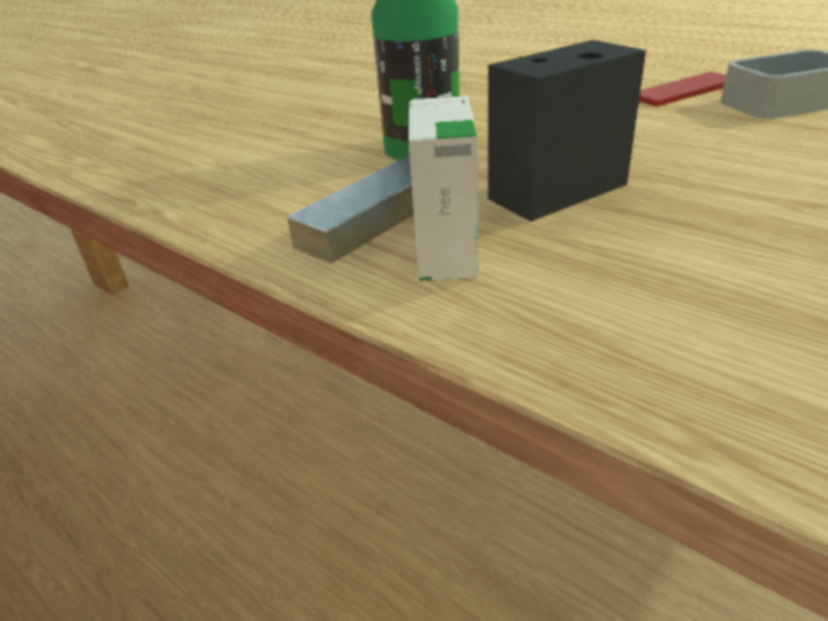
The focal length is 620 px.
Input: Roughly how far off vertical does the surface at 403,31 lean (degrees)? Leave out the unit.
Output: 0
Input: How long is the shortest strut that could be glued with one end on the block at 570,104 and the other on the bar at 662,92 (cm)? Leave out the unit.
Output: 14
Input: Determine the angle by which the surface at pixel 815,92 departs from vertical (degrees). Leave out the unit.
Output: 0
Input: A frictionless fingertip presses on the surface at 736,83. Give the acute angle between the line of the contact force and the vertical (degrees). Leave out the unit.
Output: 90
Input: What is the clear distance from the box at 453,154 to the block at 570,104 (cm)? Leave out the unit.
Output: 3
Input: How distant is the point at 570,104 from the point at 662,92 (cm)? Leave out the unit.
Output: 23
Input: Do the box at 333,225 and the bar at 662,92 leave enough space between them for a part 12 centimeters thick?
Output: yes
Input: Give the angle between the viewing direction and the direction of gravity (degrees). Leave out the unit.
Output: 55
